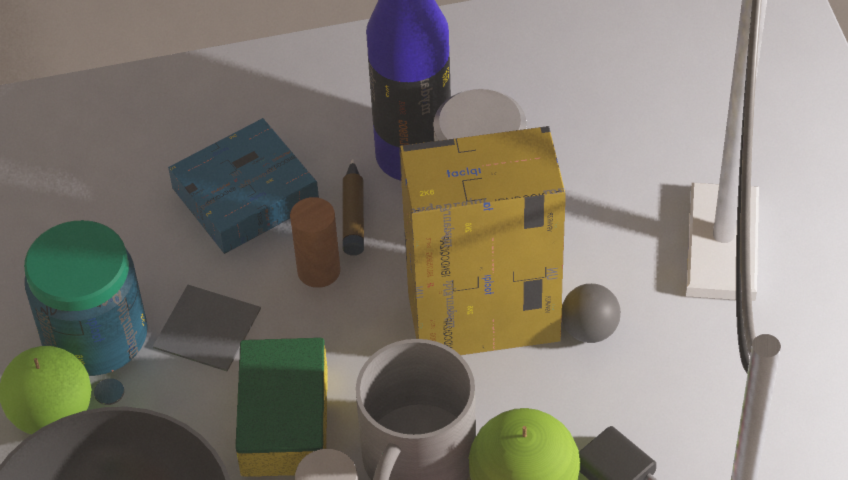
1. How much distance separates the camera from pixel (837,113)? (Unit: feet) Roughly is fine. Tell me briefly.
6 feet.
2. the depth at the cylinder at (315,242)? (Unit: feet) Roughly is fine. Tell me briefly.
About 5 feet from the camera.
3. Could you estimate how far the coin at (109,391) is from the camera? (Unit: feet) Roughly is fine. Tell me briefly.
Its depth is about 5 feet.
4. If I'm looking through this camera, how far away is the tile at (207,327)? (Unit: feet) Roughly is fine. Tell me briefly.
It's about 5 feet away.
